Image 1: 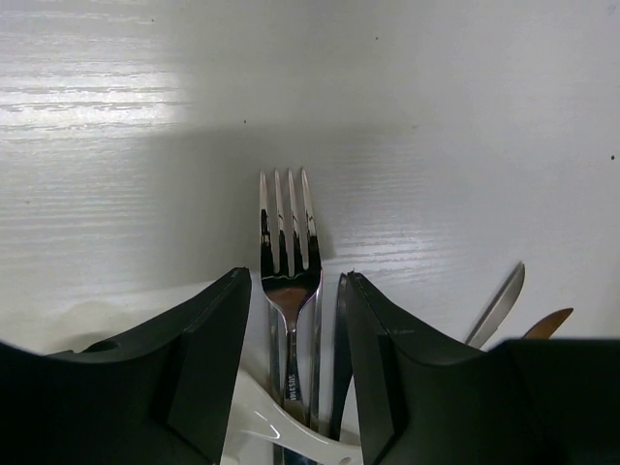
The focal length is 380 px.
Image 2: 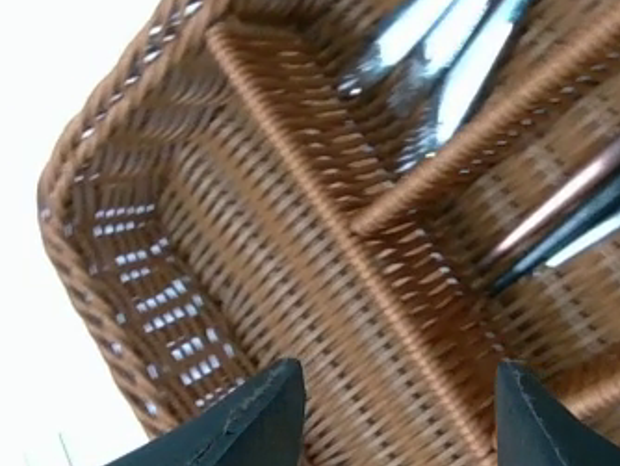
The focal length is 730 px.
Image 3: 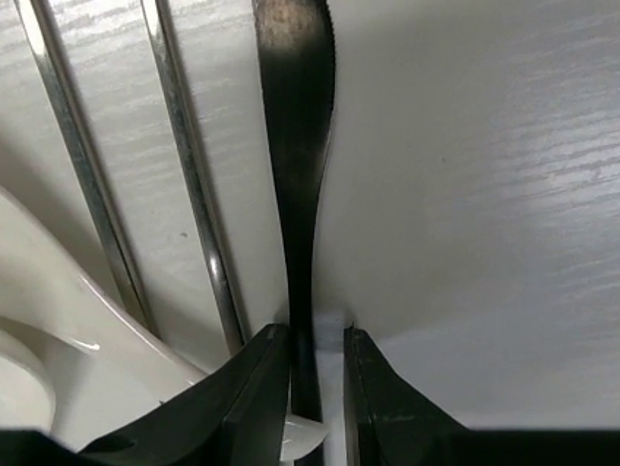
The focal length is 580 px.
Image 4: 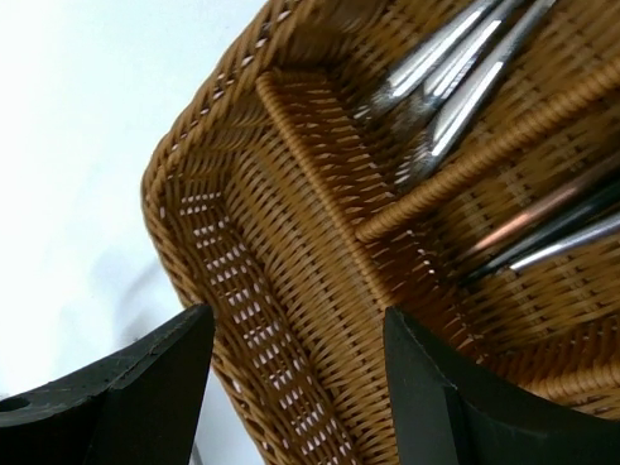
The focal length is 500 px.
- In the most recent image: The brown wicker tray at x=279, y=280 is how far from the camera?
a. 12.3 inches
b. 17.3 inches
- a. 12.3 inches
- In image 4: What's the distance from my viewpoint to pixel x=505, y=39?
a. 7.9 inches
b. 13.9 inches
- a. 7.9 inches
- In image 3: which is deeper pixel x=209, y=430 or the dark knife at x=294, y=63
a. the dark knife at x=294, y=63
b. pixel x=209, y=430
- a. the dark knife at x=294, y=63
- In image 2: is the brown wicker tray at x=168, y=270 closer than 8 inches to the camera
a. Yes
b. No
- b. No
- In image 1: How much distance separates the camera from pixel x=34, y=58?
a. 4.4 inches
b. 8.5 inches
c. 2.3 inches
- a. 4.4 inches
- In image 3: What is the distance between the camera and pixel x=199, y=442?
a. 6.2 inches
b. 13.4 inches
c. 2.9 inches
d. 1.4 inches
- c. 2.9 inches
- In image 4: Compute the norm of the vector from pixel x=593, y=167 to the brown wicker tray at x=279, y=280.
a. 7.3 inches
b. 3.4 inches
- a. 7.3 inches
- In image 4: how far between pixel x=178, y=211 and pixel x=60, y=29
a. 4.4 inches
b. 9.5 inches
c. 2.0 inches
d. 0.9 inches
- b. 9.5 inches
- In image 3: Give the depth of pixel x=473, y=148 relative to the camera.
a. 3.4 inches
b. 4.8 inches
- b. 4.8 inches
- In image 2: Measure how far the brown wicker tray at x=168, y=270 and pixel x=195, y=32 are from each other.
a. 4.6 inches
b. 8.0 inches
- a. 4.6 inches
